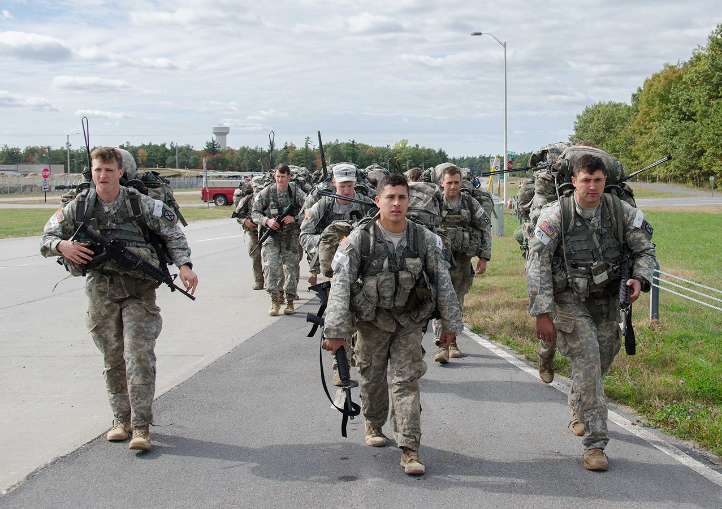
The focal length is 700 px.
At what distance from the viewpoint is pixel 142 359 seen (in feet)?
16.4

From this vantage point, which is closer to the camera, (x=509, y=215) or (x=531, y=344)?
(x=531, y=344)

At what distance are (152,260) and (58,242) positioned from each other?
0.65 meters

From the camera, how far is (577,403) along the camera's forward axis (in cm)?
478

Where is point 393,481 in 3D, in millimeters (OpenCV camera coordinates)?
(204, 1407, 4363)

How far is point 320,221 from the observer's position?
23.9 ft

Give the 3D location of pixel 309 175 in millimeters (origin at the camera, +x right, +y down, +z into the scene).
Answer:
(-970, -1487, 13234)

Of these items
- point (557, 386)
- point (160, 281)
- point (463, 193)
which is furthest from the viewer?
point (463, 193)

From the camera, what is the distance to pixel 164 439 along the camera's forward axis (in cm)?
509

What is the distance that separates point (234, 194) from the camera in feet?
44.1

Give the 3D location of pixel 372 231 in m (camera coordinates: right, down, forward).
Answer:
(0.08, -0.16, 4.76)

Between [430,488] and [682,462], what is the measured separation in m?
1.76

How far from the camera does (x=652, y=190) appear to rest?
6931 centimetres

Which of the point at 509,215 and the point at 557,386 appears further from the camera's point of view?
the point at 509,215

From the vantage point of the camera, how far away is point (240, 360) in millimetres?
7473

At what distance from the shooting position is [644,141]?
75.4 metres

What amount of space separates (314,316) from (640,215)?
239 centimetres

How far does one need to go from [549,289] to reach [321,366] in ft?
5.54

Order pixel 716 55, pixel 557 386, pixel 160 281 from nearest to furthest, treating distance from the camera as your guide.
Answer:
pixel 160 281 → pixel 557 386 → pixel 716 55

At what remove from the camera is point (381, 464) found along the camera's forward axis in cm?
465

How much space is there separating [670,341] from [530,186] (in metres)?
2.50

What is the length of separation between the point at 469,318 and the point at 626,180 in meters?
4.70
